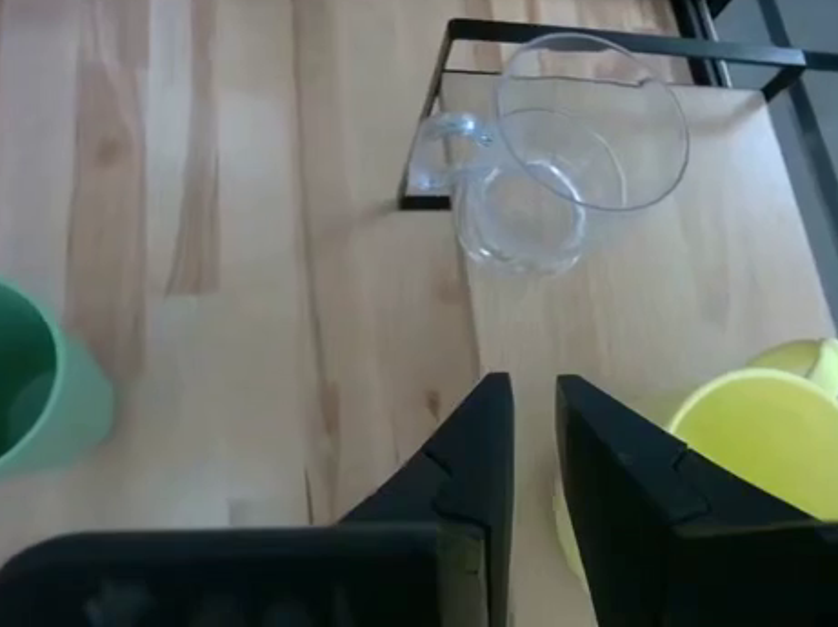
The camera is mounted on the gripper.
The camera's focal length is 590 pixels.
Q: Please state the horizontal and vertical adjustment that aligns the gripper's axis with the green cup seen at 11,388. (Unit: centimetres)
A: 27.5 centimetres to the left and 10.5 centimetres down
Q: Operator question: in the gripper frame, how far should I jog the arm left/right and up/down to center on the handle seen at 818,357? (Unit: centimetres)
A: 10.1 centimetres to the right and 3.4 centimetres down
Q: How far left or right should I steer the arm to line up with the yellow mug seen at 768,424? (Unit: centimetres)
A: 8.0 centimetres to the right
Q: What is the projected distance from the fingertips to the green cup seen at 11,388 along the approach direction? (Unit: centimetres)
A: ~18.8 centimetres
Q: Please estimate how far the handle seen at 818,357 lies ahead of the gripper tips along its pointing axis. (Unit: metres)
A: ~0.085 metres
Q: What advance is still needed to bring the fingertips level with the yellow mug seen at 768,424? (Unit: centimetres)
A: ~7.1 centimetres
